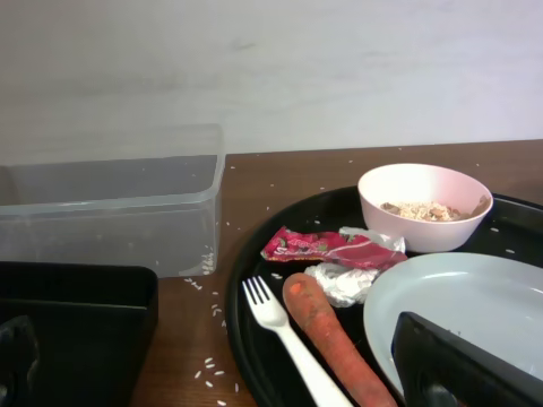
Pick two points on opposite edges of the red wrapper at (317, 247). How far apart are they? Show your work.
True size ≈ 12.8 cm
Opposite edges: (268, 243), (405, 256)
Size in pixels = sqrt((405 - 268)^2 + (256 - 243)^2) = 138 px
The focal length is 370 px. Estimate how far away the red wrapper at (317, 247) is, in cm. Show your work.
Distance = focal length * true size / size in pixels = 370 * 12.8 / 138 = 34.3 cm
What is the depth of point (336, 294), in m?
0.30
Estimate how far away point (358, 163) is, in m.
0.55
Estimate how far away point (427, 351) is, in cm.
8.1
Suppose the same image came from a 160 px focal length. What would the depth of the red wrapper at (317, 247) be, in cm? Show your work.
Distance = focal length * true size / size in pixels = 160 * 12.8 / 138 = 14.8 cm
